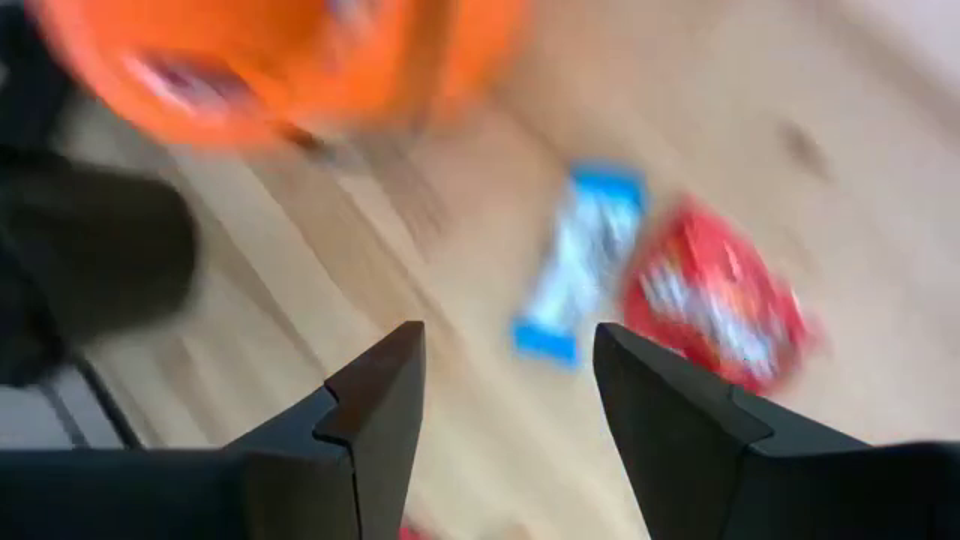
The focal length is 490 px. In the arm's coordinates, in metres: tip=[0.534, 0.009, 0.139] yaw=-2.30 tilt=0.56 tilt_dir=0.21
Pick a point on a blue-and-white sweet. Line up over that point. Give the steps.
Blue-and-white sweet: pixel (578, 263)
Going straight down, the gripper lands at: (625, 298)
Error right in the picture ≈ -0.020 m
Error up in the picture ≈ 0.016 m
Picture right, in the arm's axes = (cos(yaw), sin(yaw)) = (cos(-2.30), sin(-2.30)) = (-0.666, -0.746)
Picture up, in the arm's axes = (-sin(yaw), cos(yaw)) = (0.746, -0.666)
Move = error right × picture right + error up × picture up = -0.020 × (-0.666, -0.746) + 0.016 × (0.746, -0.666) = (0.025, 0.004) m
Goal = tip + move = (0.534, 0.009) + (0.025, 0.004) = (0.559, 0.013) m
Length of the move = √(0.025² + 0.004²) = 0.025 m
Already lined up (within 0.02 m)? 0.025 ≥ 0.02, so no
